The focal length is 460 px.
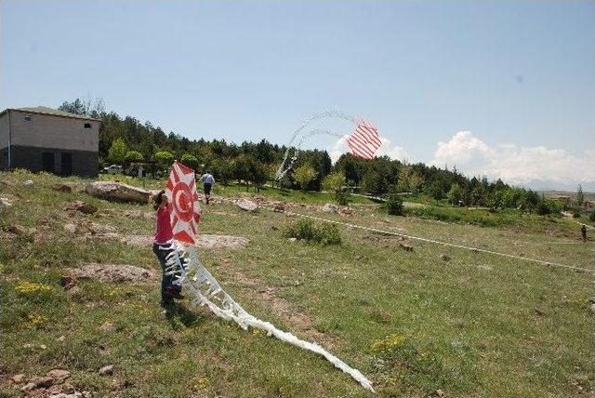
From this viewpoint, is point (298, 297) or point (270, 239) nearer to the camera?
point (298, 297)

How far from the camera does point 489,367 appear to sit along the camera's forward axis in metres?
10.6

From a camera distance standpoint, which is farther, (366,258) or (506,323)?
(366,258)

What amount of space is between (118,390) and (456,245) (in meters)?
25.5

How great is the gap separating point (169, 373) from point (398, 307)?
7805 millimetres

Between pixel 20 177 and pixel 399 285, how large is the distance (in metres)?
24.9

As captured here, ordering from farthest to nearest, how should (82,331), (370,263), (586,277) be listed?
(586,277), (370,263), (82,331)

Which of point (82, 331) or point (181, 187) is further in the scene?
point (181, 187)

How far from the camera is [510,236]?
47.1m

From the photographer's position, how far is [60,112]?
143 ft

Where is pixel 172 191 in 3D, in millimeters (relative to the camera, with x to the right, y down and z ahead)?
(-2904, -184, 10766)

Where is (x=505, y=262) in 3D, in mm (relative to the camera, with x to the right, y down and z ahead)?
(11388, 3490, 25406)

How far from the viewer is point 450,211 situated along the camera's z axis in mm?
65375

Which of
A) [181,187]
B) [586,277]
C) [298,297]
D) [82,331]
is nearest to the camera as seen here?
[82,331]

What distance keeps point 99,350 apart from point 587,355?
39.5 ft

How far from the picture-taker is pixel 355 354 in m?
10.1

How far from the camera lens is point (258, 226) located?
82.4 ft

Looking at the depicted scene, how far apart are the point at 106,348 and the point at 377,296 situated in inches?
332

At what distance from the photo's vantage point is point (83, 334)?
29.5 feet

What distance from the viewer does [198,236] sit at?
20.2 metres

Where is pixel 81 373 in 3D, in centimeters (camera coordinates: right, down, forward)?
(-364, 293, 780)

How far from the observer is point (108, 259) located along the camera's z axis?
14.3m

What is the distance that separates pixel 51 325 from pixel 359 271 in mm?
11145
